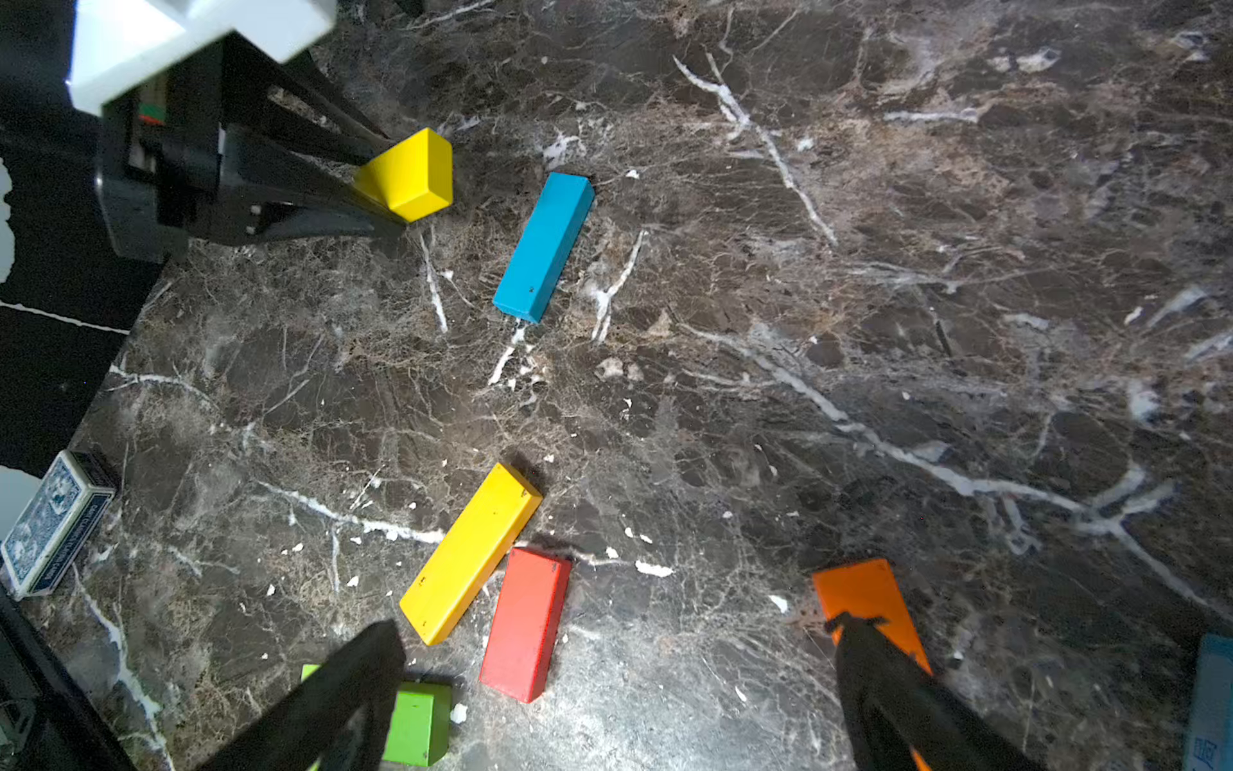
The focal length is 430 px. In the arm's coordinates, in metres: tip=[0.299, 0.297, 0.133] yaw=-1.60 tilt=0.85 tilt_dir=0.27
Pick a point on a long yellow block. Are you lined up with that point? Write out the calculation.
Long yellow block: at (503, 504)
Going straight down, the gripper lands at: (692, 598)
Offset right in the picture ≈ -0.096 m
Offset up in the picture ≈ 0.040 m
Picture right, in the arm's axes = (cos(yaw), sin(yaw)) = (cos(-1.60), sin(-1.60)) = (-0.029, -1.000)
Picture up, in the arm's axes = (-sin(yaw), cos(yaw)) = (1.000, -0.029)
Move = offset right × picture right + offset up × picture up = -0.096 × (-0.029, -1.000) + 0.040 × (1.000, -0.029) = (0.043, 0.095) m
New position = tip + move = (0.299, 0.297) + (0.043, 0.095) = (0.342, 0.392) m
Distance to move = √(0.043² + 0.095²) = 0.104 m
Lined up (within 0.02 m)? 0.104 ≥ 0.02, so no
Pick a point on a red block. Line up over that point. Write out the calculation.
Red block: at (520, 638)
Going straight down, the gripper lands at: (692, 598)
Offset right in the picture ≈ -0.082 m
Offset up in the picture ≈ -0.018 m
Picture right, in the arm's axes = (cos(yaw), sin(yaw)) = (cos(-1.60), sin(-1.60)) = (-0.029, -1.000)
Picture up, in the arm's axes = (-sin(yaw), cos(yaw)) = (1.000, -0.029)
Move = offset right × picture right + offset up × picture up = -0.082 × (-0.029, -1.000) + (-0.018) × (1.000, -0.029) = (-0.016, 0.083) m
New position = tip + move = (0.299, 0.297) + (-0.016, 0.083) = (0.283, 0.380) m
Distance to move = √((-0.016)² + 0.083²) = 0.085 m
Already lined up (within 0.02 m)? 0.085 ≥ 0.02, so no
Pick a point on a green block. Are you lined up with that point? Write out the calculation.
Green block: at (417, 743)
Going straight down, the gripper lands at: (692, 598)
Offset right in the picture ≈ -0.136 m
Offset up in the picture ≈ -0.065 m
Picture right, in the arm's axes = (cos(yaw), sin(yaw)) = (cos(-1.60), sin(-1.60)) = (-0.029, -1.000)
Picture up, in the arm's axes = (-sin(yaw), cos(yaw)) = (1.000, -0.029)
Move = offset right × picture right + offset up × picture up = -0.136 × (-0.029, -1.000) + (-0.065) × (1.000, -0.029) = (-0.061, 0.138) m
New position = tip + move = (0.299, 0.297) + (-0.061, 0.138) = (0.238, 0.435) m
Distance to move = √((-0.061)² + 0.138²) = 0.151 m
Lined up (within 0.02 m)? 0.151 ≥ 0.02, so no
